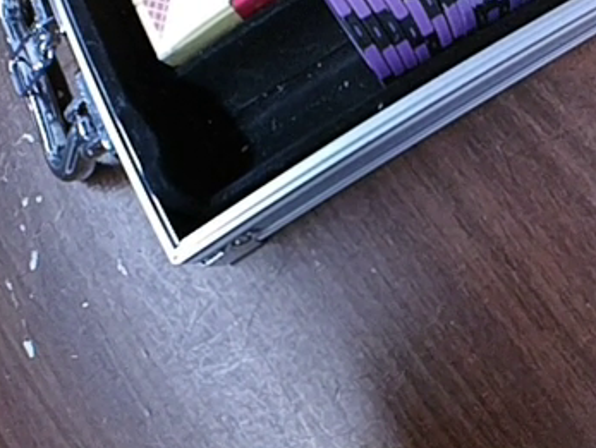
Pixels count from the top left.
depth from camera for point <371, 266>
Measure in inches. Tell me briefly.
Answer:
In camera coordinates, point <371, 266> has a depth of 6.6 in.
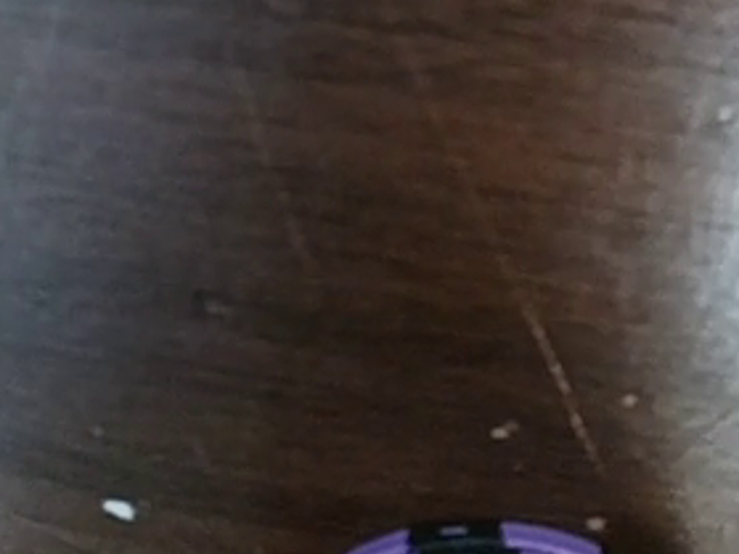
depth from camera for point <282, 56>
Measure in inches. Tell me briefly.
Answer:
In camera coordinates, point <282, 56> has a depth of 2.5 in.
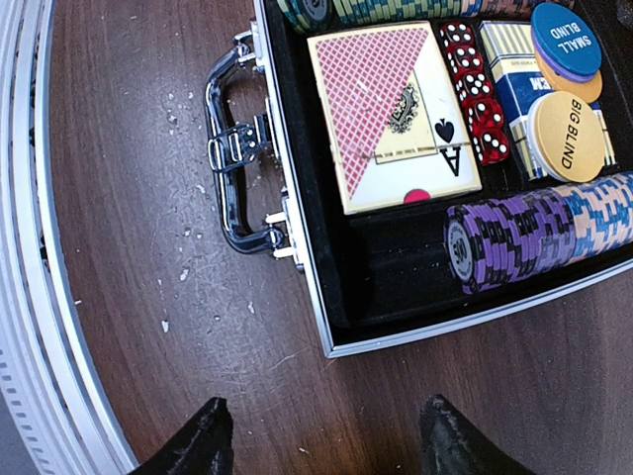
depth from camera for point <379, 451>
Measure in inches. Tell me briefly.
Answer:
In camera coordinates, point <379, 451> has a depth of 6.4 in.
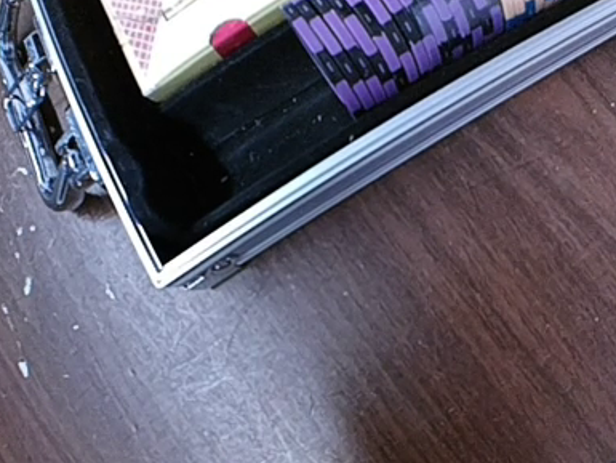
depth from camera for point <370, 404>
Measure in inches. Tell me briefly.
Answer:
In camera coordinates, point <370, 404> has a depth of 6.3 in.
